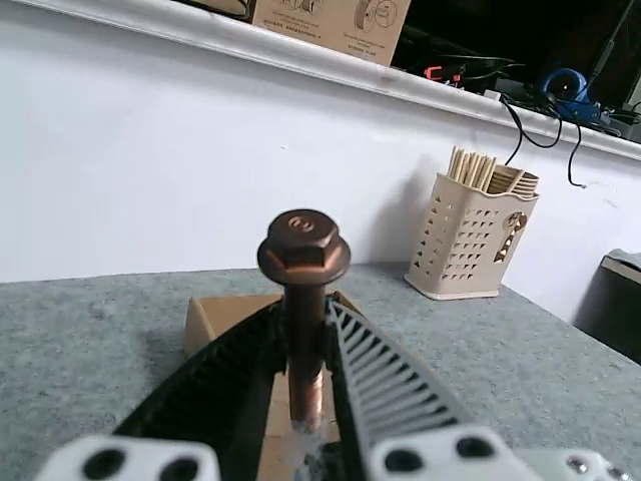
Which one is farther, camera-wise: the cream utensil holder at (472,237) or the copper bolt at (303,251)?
cream utensil holder
